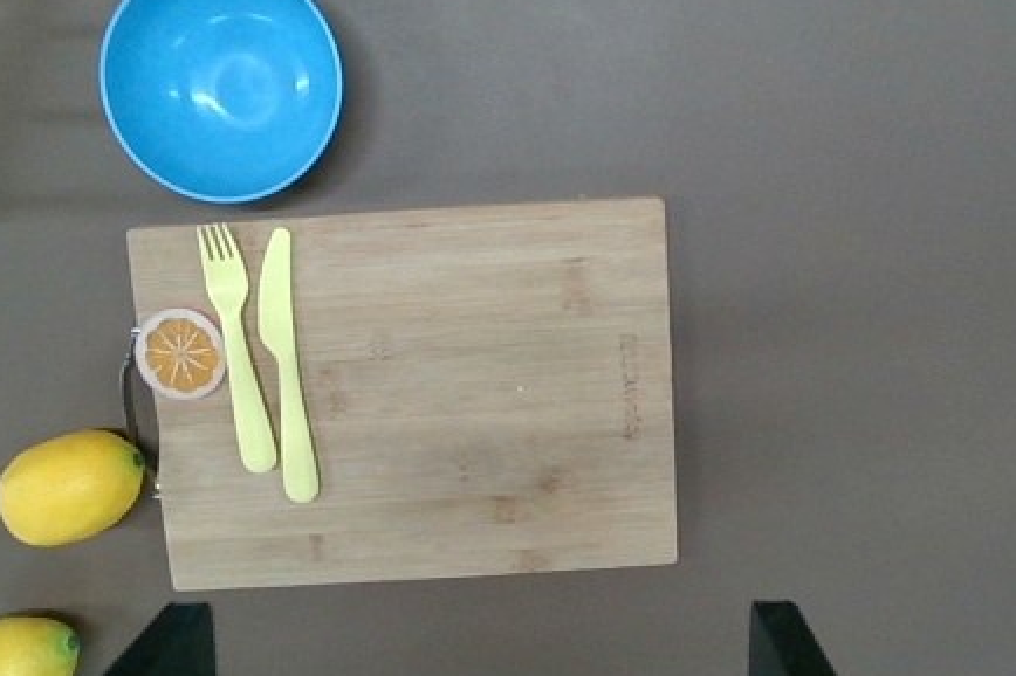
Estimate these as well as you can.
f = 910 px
- Suppose a robot drags the orange-slice disc a little to the left. Relative to the image, is that away from the centre or toward the centre?
- Away from the centre.
- Lit by the same flash from equal distance, which of the orange-slice disc or the blue bowl at <218, 57> would block more of the light?
- The blue bowl.
- If you faced the camera, which of your ears, left or right, would be farther from the orange-slice disc?
- Left.
